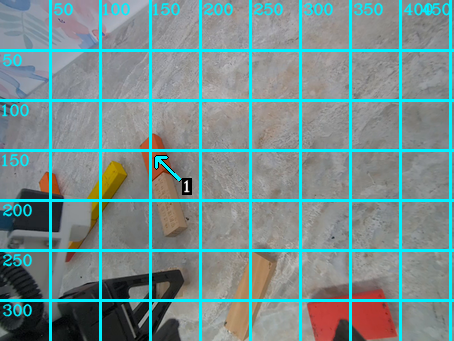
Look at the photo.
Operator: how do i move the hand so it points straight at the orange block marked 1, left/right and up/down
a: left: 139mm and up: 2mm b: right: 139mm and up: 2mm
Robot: a
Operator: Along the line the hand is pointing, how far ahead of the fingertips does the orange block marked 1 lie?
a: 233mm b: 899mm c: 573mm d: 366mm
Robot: a
